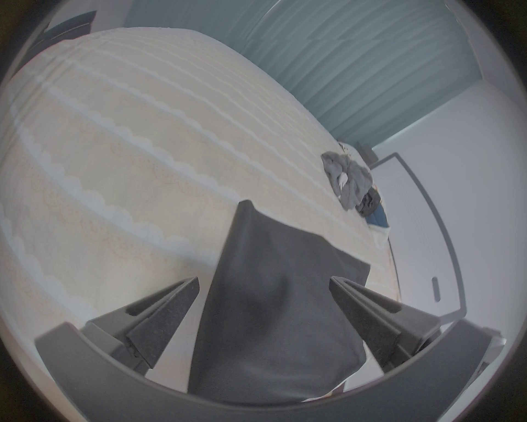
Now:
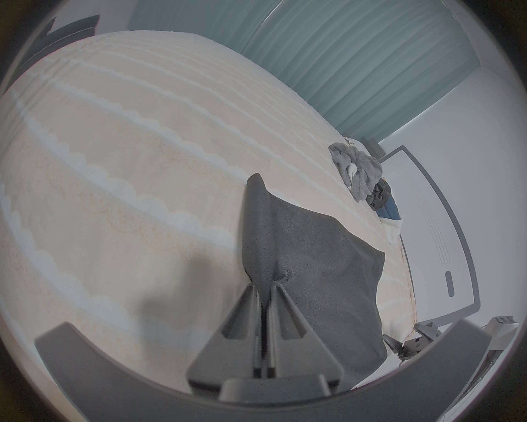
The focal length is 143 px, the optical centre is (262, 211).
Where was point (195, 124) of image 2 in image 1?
[187, 142]
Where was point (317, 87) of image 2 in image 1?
[314, 90]
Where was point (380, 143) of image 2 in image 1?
[373, 148]
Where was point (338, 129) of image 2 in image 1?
[333, 133]
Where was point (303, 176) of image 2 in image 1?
[292, 190]
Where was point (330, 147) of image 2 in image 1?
[323, 156]
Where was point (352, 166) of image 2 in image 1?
[342, 175]
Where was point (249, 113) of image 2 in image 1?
[243, 125]
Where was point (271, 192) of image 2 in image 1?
[259, 210]
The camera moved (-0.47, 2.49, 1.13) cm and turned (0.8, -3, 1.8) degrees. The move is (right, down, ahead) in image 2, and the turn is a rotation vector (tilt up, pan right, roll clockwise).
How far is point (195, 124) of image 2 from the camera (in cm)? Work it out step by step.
Same point in image 1: (187, 142)
Lens distortion: too large to triangulate
Depth by eye ≈ 14.6 cm
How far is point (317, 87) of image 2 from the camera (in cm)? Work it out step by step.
Same point in image 1: (314, 90)
Lens distortion: too large to triangulate
Depth by eye ≈ 102.4 cm
